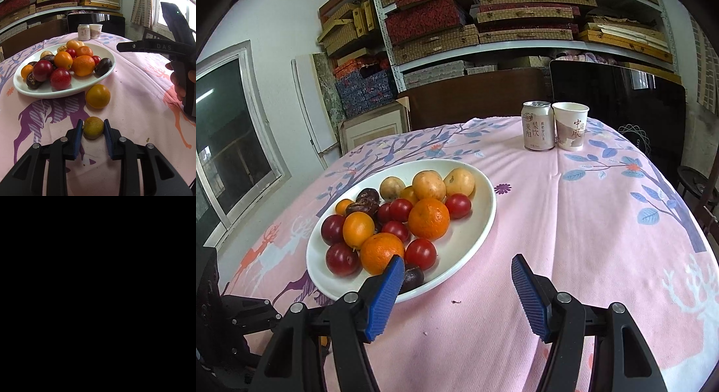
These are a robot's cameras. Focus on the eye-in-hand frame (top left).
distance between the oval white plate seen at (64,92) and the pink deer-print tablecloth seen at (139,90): 6 in
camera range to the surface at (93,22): 81 in
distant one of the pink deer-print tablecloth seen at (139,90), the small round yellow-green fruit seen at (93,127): The pink deer-print tablecloth
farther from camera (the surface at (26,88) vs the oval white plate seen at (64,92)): The surface at (26,88)
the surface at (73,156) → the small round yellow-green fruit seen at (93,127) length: 2 in
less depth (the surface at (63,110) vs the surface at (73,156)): The surface at (73,156)
